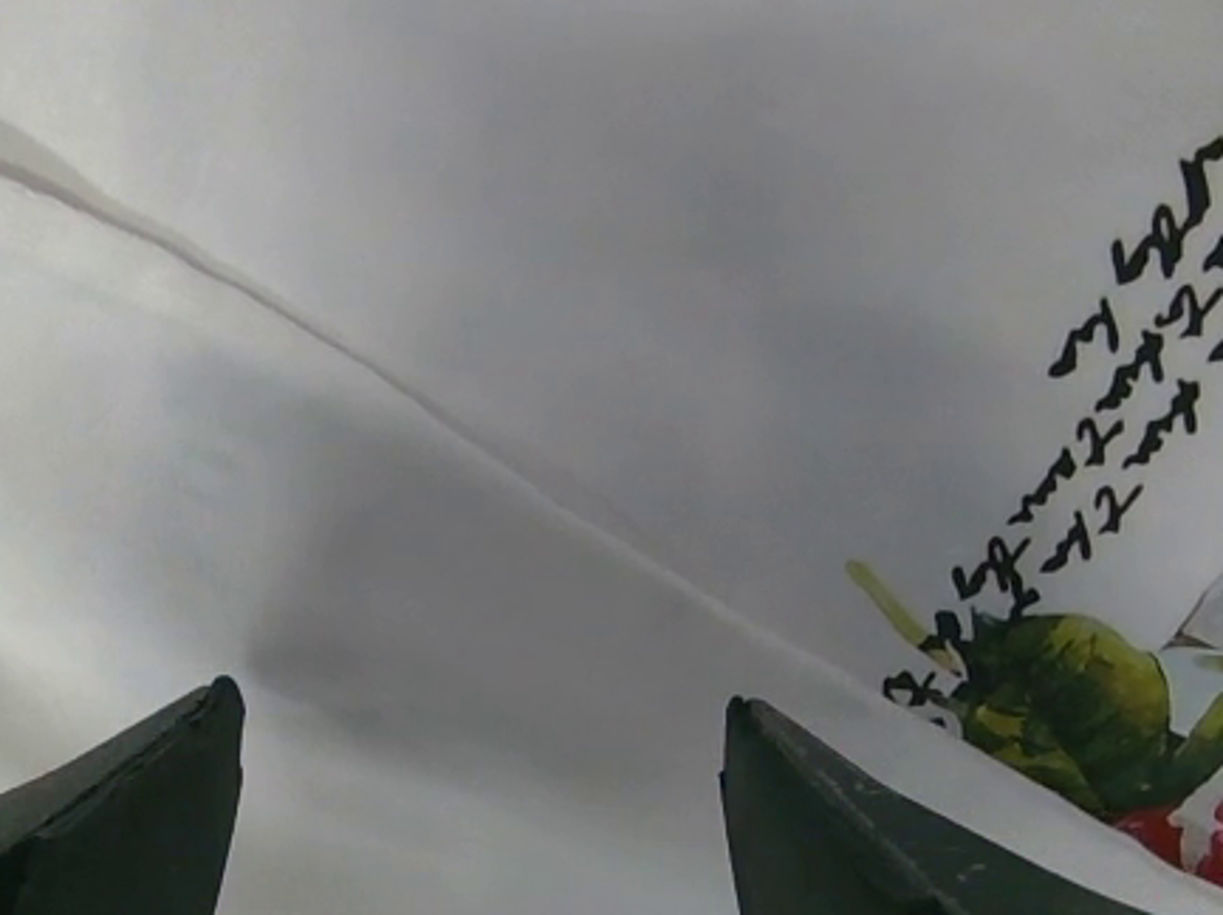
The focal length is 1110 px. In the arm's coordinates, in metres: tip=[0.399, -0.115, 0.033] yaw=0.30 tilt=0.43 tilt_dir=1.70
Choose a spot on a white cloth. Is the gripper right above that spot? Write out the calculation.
White cloth: at (693, 224)
Spot straight below the gripper: (475, 641)
Offset right in the image: about 0.028 m
Offset up in the image: about 0.061 m
Image right, in the arm's axes = (cos(yaw), sin(yaw)) = (cos(0.30), sin(0.30)) = (0.955, 0.296)
Image up, in the arm's axes = (-sin(yaw), cos(yaw)) = (-0.296, 0.955)
Move = offset right * image right + offset up * image up = 0.028 * (0.955, 0.296) + 0.061 * (-0.296, 0.955) = (0.009, 0.067) m
New position = tip + move = (0.399, -0.115) + (0.009, 0.067) = (0.408, -0.048) m
Distance to move = sqrt(0.009^2 + 0.067^2) = 0.068 m
Lined up (within 0.02 m)? 0.068 >= 0.02, so no
